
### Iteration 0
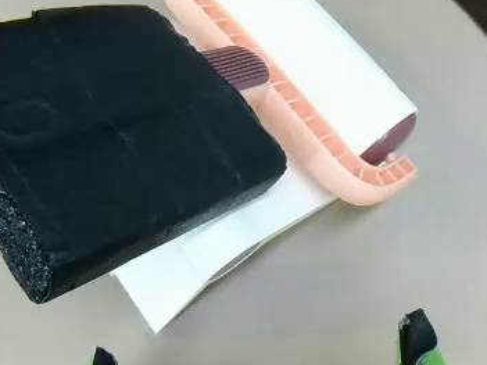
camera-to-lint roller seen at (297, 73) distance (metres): 0.20

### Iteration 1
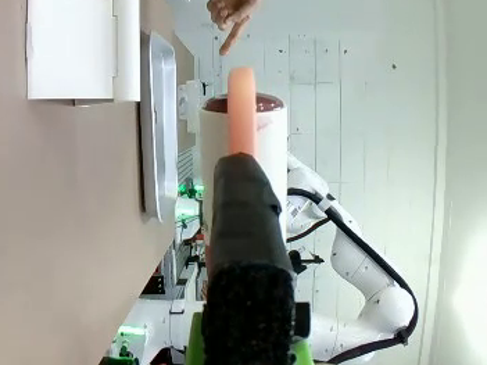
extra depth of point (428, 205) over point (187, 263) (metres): 1.31
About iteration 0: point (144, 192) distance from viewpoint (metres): 0.12
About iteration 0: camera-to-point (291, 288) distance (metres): 0.24

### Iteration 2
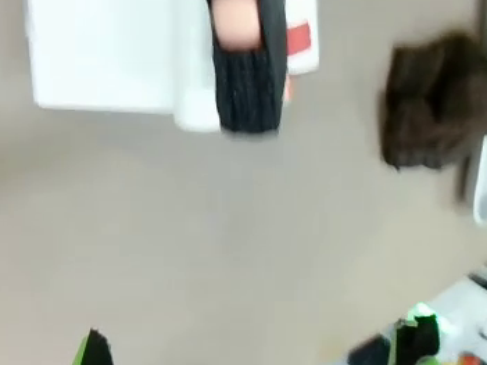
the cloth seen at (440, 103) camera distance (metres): 0.44
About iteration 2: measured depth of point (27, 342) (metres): 0.31
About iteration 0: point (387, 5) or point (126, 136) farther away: point (387, 5)
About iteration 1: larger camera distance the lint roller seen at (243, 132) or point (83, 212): point (83, 212)
